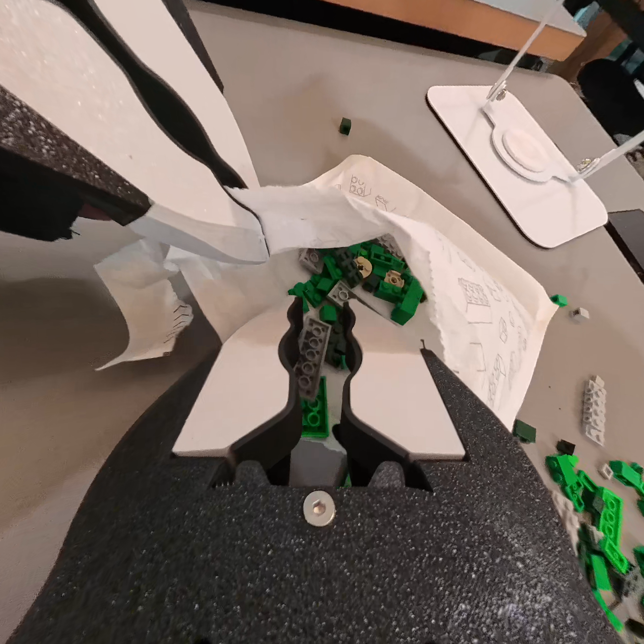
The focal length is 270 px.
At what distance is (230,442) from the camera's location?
0.210 feet

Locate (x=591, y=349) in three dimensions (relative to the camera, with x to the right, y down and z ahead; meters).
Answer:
(0.237, 0.024, 0.237)

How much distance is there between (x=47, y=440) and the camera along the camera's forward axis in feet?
0.384

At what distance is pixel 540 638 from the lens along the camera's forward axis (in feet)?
0.120

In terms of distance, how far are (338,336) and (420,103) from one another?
0.984 ft

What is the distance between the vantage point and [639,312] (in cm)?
27.7

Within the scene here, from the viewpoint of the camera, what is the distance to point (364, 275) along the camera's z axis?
18.3 cm

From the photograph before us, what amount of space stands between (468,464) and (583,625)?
2.5 cm

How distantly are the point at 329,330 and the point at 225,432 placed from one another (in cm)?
9.3

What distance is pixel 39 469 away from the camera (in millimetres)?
113

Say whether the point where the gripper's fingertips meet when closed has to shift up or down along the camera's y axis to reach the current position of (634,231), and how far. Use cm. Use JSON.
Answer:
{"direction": "up", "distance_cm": 10.3}

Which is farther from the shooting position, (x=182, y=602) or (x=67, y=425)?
(x=67, y=425)

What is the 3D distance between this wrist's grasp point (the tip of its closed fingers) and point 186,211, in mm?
80

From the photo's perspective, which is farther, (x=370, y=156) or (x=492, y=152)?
(x=492, y=152)

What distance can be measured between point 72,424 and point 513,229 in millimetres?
360

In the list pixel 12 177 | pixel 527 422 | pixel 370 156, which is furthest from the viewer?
pixel 370 156

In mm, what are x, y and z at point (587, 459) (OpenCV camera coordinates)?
(191, 99, 194)

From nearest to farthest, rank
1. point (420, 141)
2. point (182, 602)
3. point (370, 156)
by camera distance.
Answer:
point (182, 602) → point (370, 156) → point (420, 141)

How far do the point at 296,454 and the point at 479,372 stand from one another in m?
0.098

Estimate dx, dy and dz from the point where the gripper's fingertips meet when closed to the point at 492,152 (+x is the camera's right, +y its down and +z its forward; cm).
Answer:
(18.8, -17.8, 15.5)

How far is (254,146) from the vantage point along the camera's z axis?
209mm

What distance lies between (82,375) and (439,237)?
0.170 metres

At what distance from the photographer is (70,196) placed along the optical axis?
0.069 metres

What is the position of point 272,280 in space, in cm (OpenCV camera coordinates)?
(-3.0, -2.5, 16.3)

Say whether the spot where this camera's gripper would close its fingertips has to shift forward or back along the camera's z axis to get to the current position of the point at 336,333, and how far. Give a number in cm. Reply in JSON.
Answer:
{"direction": "forward", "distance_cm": 2.2}

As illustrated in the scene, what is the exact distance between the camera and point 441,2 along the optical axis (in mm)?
312
